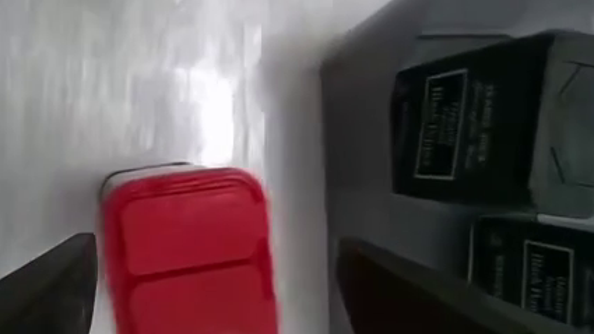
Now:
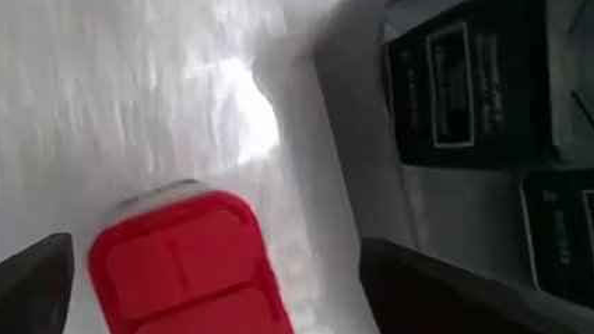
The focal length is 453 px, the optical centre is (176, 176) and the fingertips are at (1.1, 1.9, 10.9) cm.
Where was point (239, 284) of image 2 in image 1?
[240, 260]
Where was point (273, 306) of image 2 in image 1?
[265, 286]
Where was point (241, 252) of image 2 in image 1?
[247, 229]
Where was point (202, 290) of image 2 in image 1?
[204, 259]
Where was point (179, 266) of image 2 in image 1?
[189, 232]
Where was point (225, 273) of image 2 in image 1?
[229, 246]
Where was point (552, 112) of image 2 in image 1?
[533, 160]
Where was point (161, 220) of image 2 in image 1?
[181, 184]
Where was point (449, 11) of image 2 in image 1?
[455, 57]
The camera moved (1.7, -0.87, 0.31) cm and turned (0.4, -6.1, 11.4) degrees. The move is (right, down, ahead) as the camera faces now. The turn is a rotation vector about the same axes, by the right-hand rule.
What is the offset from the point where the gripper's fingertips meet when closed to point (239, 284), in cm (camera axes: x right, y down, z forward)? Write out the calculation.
Match in image 1: (240, 260)
Lens distortion: small
Without the rotation = (240, 260) rotated by (-0.4, 6.1, -11.4) degrees = (306, 246)
Disparity in x = 306 - 239 = 67 px
Pixels from centre = 306 - 176 = 130 px
Depth = (focal length * move right - pixels from centre * move ahead) / disparity = (453 * 1.7 - 130 * 0.31) / 67 = (770.1 - 40.3) / 67 = 729.8 / 67 = 10.9 cm
Right of the camera = (x - centre x) * depth / focal length = (239 - 176) * 10.9 / 453 = 1.5 cm
Down from the camera = (y - centre y) * depth / focal length = (284 - 176) * 10.9 / 453 = 2.6 cm
From the fingertips = (right, down, depth) - fingertips = (1.5, 2.6, 10.9) - (1.1, 1.9, 10.9) = (0.4, 0.7, 0.0) cm
Is that point where the fingertips would close? yes
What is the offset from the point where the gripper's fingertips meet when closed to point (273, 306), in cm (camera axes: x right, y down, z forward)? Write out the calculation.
Match in image 1: (265, 286)
Lens distortion: small
Without the rotation = (265, 286) rotated by (-0.4, 6.1, -11.4) degrees = (337, 267)
Disparity in x = 337 - 273 = 64 px
Pixels from centre = 337 - 176 = 161 px
Depth = (focal length * move right - pixels from centre * move ahead) / disparity = (453 * 1.7 - 161 * 0.31) / 64 = (770.1 - 49.91) / 64 = 720.19 / 64 = 11.3 cm
Right of the camera = (x - centre x) * depth / focal length = (273 - 176) * 11.3 / 453 = 2.4 cm
Down from the camera = (y - centre y) * depth / focal length = (306 - 176) * 11.3 / 453 = 3.2 cm
From the fingertips = (right, down, depth) - fingertips = (2.4, 3.2, 11.3) - (1.1, 1.9, 10.9) = (1.3, 1.3, 0.4) cm
Is that point where the fingertips would close? maybe
